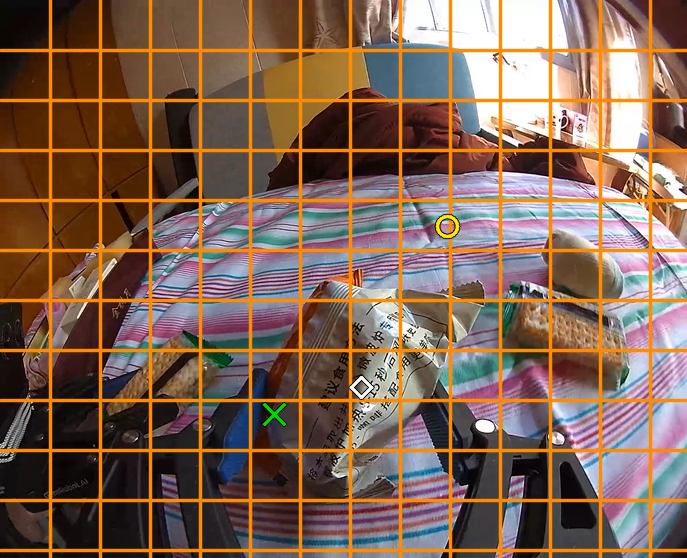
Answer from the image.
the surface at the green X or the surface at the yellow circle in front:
the surface at the green X
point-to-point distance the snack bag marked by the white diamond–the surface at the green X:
4 cm
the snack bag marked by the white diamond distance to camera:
8 cm
